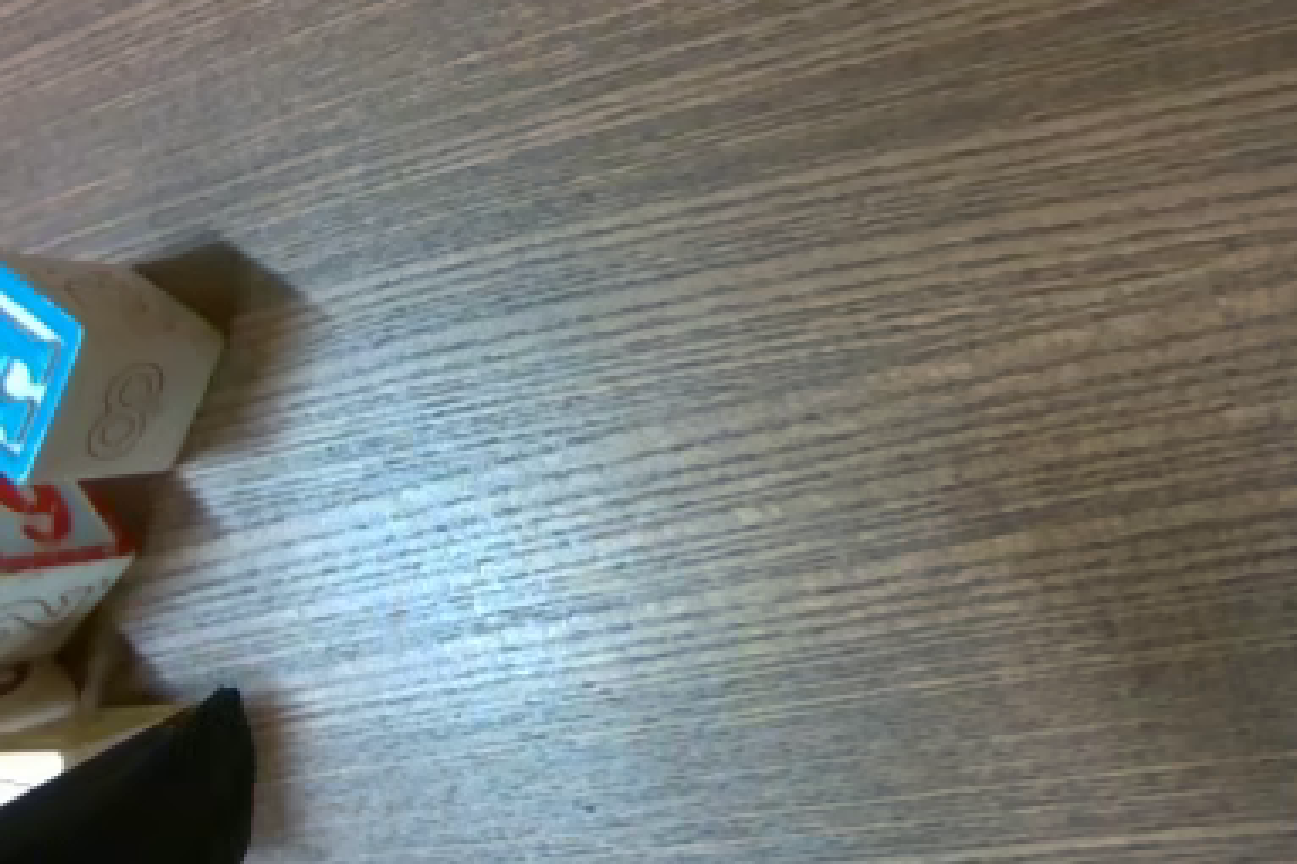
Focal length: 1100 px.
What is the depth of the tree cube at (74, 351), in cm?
18.4
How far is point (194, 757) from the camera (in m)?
0.086
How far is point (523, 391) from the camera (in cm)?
18.5
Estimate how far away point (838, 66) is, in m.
0.169
